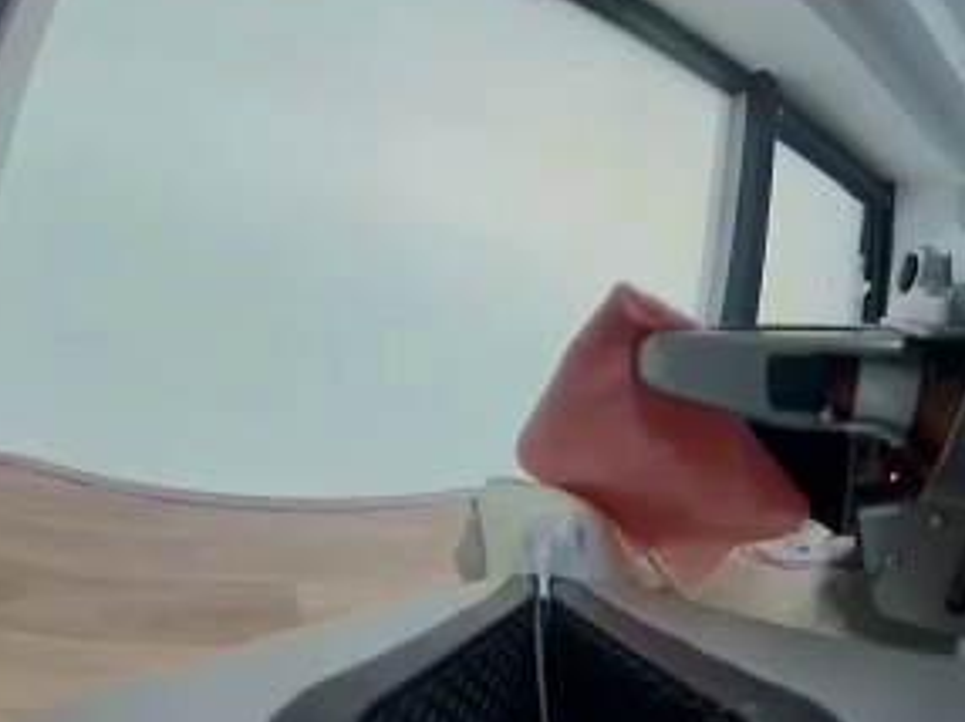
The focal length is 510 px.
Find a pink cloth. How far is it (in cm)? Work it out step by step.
Position in the image: (669, 470)
Edge pixels: (561, 362), (791, 527)
Size in the image = sqrt((791 - 561)^2 + (527 - 362)^2) = 283 px
Physical size: about 12.4 cm
Depth = focal length * physical size / size in the image = 510 * 12.4 / 283 = 22.3 cm
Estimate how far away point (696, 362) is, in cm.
19.0
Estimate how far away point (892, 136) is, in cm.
137.4
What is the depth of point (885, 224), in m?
1.702
